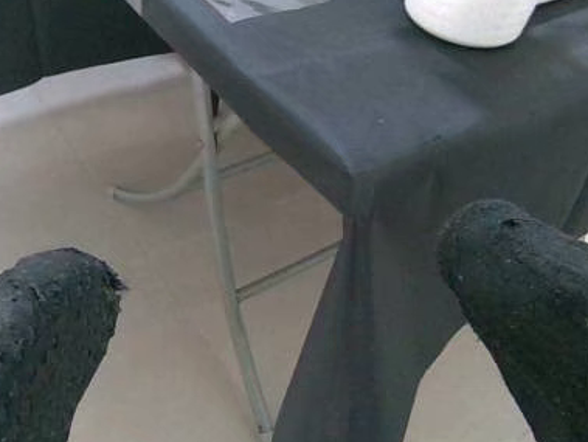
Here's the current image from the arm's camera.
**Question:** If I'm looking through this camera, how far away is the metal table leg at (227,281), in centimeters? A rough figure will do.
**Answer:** 94

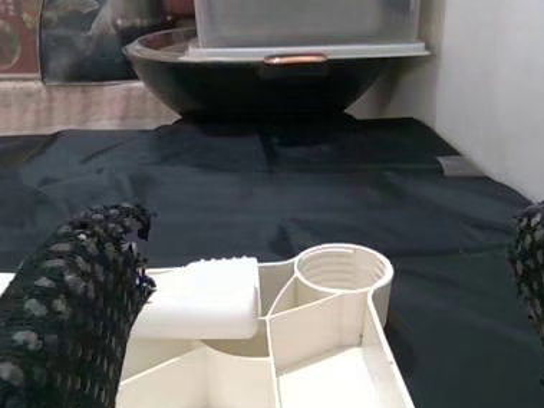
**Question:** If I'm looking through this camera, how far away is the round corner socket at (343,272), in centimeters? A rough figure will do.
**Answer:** 32

